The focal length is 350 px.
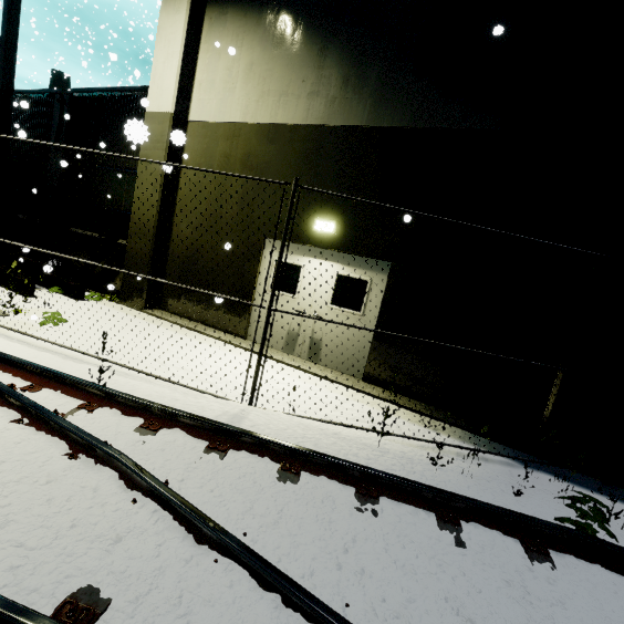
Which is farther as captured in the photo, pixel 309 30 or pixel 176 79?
pixel 176 79

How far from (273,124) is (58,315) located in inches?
238

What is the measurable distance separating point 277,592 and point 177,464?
4.68 ft

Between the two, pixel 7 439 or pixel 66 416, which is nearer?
pixel 7 439

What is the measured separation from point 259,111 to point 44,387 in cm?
717

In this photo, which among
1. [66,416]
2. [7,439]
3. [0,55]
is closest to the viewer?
[7,439]

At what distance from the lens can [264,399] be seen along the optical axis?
545 centimetres

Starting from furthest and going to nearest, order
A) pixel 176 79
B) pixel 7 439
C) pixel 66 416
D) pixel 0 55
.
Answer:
pixel 176 79 → pixel 0 55 → pixel 66 416 → pixel 7 439

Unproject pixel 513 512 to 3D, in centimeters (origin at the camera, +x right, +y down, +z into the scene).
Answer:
(176, 176, 316)

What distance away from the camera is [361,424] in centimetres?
539

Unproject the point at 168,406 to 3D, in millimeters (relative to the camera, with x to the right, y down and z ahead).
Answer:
(-1509, 997, 3656)

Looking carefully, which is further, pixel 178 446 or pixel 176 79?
pixel 176 79

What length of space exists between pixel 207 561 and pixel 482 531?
232 centimetres

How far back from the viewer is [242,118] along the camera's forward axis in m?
8.32

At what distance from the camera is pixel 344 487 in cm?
328

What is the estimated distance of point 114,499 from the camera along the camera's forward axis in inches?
98.9

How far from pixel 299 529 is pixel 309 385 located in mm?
3926

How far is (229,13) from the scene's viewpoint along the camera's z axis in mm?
8381

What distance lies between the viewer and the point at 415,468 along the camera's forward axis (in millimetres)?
3917

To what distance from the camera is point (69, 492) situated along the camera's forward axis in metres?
2.48

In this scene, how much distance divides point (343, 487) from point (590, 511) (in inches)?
100

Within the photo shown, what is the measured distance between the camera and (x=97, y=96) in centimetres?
1291

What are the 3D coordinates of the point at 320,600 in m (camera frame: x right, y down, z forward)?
(0.04, 1.63, 2.00)
